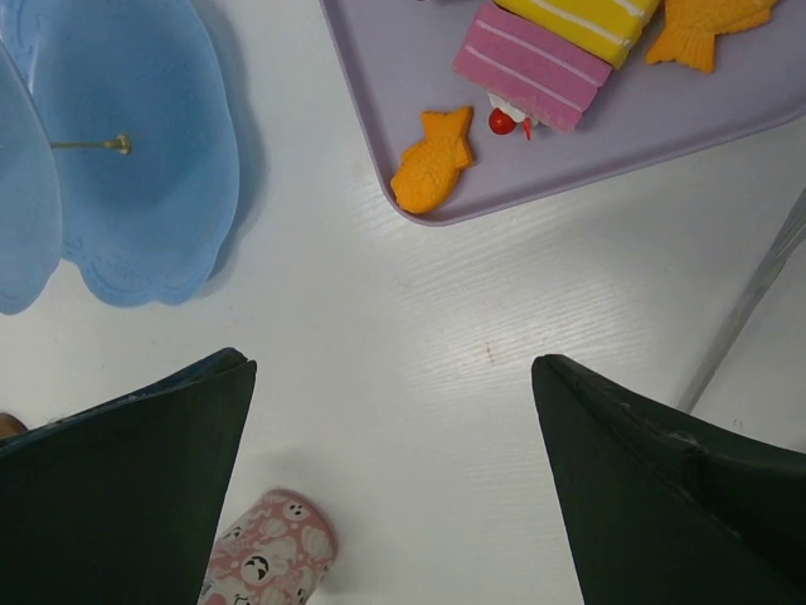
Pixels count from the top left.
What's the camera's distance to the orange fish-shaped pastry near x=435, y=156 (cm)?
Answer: 26.8cm
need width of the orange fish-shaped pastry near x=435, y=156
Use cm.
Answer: 3.2cm
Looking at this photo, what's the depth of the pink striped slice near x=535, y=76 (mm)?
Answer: 222mm
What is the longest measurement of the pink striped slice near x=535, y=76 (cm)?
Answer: 6.5cm
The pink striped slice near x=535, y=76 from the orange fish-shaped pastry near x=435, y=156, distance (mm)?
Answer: 67mm
